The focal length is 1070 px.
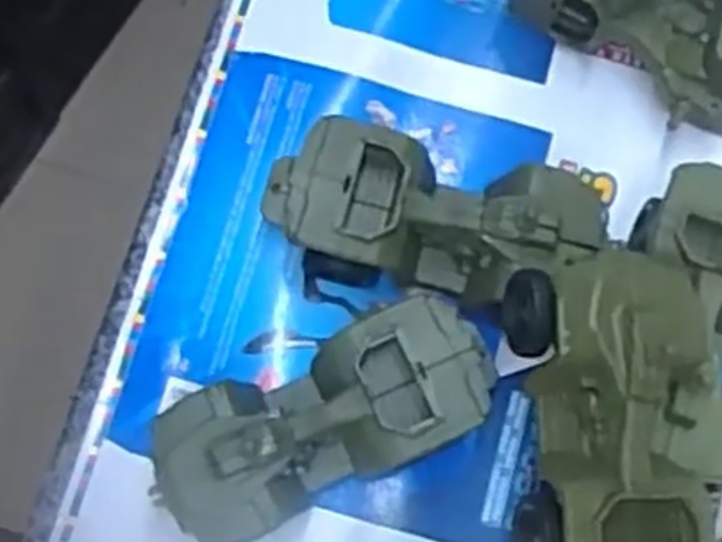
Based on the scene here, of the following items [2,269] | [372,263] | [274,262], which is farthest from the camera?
[2,269]

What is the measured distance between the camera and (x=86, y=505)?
1.961ft

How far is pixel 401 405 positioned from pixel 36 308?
90.5 centimetres

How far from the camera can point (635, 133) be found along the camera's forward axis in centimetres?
66.2

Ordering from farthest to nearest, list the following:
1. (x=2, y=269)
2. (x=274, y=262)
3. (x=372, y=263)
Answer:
1. (x=2, y=269)
2. (x=274, y=262)
3. (x=372, y=263)

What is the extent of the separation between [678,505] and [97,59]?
3.402 ft

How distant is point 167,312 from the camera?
24.63 inches

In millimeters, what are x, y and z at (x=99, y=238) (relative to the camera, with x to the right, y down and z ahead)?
(-339, -42, 1380)

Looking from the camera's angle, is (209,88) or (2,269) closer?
(209,88)

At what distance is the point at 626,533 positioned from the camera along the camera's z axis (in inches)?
19.49

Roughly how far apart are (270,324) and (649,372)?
228 mm

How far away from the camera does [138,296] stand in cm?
62.8

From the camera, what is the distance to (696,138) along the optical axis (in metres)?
0.665

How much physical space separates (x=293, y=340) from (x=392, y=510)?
0.113m

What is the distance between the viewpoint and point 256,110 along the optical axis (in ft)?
2.170

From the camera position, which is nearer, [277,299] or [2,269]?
[277,299]

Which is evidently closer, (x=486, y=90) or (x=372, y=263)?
(x=372, y=263)

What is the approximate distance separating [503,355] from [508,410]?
1.32 inches

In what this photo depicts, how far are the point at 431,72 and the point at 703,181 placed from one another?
0.181 m

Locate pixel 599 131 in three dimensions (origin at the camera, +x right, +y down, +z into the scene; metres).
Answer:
(0.148, -0.086, 0.663)

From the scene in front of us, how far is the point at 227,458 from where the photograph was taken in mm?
535

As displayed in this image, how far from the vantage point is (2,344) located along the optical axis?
135.5cm

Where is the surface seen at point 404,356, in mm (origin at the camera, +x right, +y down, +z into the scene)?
(24, 47, 578)
